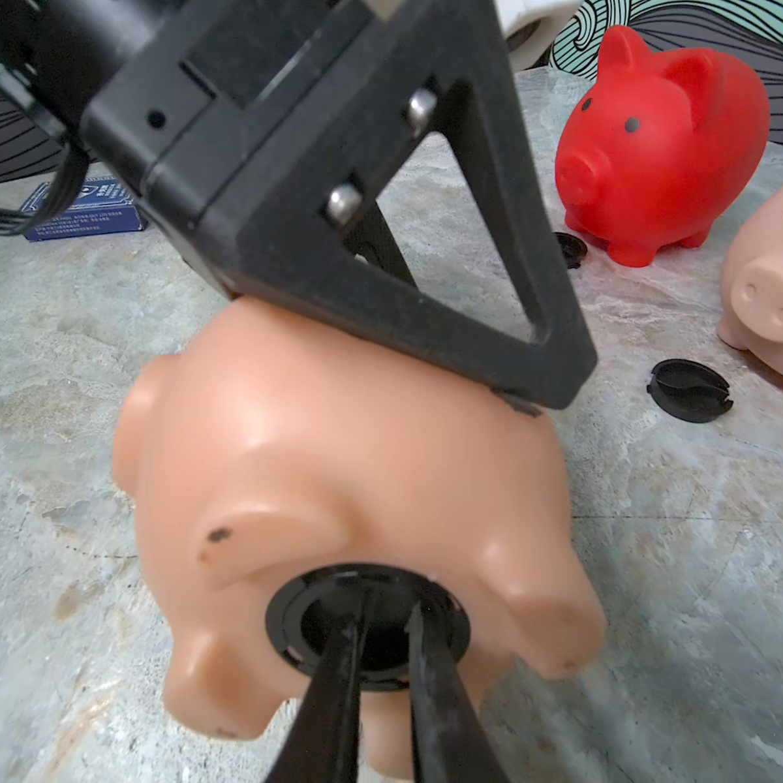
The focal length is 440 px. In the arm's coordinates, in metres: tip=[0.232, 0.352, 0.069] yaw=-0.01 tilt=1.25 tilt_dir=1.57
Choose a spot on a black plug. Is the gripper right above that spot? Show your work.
Black plug: at (289, 626)
Where the gripper would land: (377, 638)
Gap right in the image ~ -0.018 m
Gap up in the image ~ -0.001 m
Image right, in the arm's axes = (cos(yaw), sin(yaw)) = (cos(-0.01), sin(-0.01)) = (1.000, -0.010)
Image up, in the arm's axes = (-sin(yaw), cos(yaw)) = (0.010, 1.000)
Move = gap right * image right + gap up * image up = -0.018 * (1.000, -0.010) + (-0.001) * (0.010, 1.000) = (-0.018, -0.001) m
New position = tip + move = (0.232, 0.352) + (-0.018, -0.001) = (0.214, 0.351) m
Distance to move = sqrt((-0.018)**2 + (-0.001)**2) = 0.018 m
Lined up (within 0.02 m)? 0.018 < 0.02, so yes
